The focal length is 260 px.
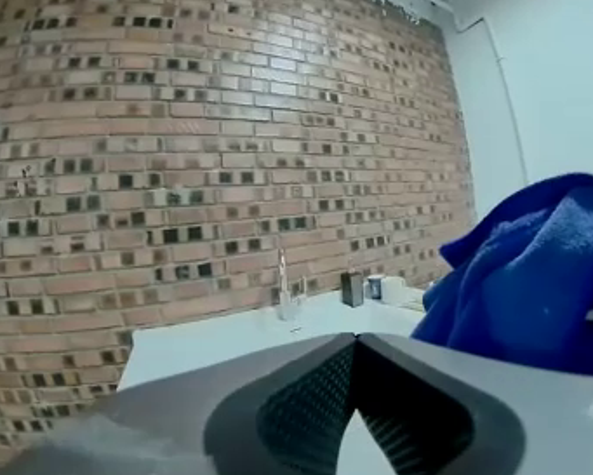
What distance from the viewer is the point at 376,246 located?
3.780ft

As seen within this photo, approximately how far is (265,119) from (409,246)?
89.9 cm

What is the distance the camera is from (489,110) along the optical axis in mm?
1224

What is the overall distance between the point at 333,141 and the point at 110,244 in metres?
0.906

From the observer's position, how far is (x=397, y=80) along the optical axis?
1.183 meters

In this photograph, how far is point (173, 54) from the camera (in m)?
0.807

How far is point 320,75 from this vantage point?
40.20 inches

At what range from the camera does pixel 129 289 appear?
809mm

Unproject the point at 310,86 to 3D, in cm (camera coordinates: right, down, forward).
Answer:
(4.2, -64.4, 100.5)

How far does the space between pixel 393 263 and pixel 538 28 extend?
1594 mm

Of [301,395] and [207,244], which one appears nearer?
[301,395]

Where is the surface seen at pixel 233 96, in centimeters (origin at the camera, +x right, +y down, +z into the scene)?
(-25.0, -51.7, 89.8)

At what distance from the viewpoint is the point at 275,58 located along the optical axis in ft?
3.095

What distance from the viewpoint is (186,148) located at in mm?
854

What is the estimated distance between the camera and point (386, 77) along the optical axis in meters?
1.156

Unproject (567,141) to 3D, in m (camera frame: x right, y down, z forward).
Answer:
(1.412, -0.470, 0.866)

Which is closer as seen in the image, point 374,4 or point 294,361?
point 294,361

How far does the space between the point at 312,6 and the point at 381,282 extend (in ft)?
4.377

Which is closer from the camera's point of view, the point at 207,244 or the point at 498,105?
the point at 207,244

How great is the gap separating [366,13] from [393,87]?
19.01 inches

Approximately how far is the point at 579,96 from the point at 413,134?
38.03 inches
